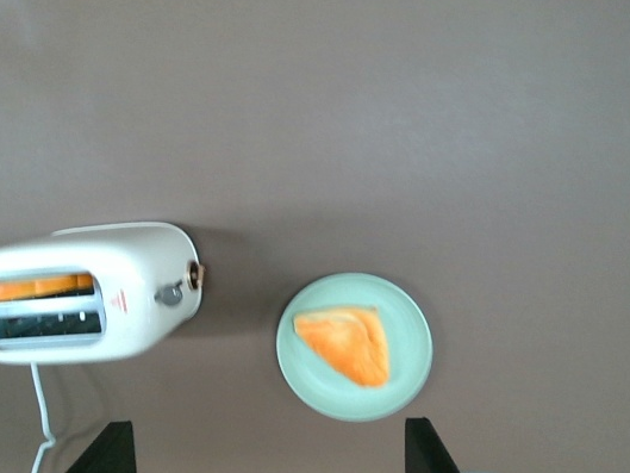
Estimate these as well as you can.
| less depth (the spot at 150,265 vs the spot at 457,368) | the spot at 150,265 |
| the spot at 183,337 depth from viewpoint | 635 mm |
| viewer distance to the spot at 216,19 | 576 mm |
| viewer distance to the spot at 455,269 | 591 mm |
